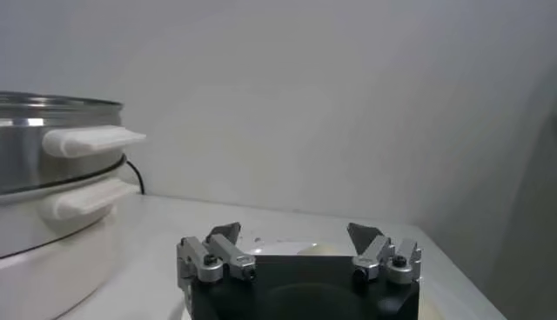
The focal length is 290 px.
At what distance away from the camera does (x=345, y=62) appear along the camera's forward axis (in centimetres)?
57.6

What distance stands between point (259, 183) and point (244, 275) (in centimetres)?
50.2

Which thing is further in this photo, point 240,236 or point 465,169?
point 465,169

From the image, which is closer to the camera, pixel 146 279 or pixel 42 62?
pixel 146 279

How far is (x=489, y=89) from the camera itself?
56.0 centimetres

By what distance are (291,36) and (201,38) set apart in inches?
7.50

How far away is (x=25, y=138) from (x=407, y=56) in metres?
0.598

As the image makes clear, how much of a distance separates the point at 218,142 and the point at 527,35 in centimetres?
64.6

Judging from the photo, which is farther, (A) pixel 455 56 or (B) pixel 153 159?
(B) pixel 153 159

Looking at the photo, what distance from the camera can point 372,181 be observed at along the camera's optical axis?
2.031 ft

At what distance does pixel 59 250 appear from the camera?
0.898ft

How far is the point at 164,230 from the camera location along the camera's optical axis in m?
0.519

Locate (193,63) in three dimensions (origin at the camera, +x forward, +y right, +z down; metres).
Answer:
(0.606, -0.188, -0.210)

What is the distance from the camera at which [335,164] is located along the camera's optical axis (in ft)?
2.032

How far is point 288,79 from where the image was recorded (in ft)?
1.948

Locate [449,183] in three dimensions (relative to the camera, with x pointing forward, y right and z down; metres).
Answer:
(0.605, 0.358, 0.048)

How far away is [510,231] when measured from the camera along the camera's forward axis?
2.014 ft

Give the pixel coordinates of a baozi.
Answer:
(314, 250)
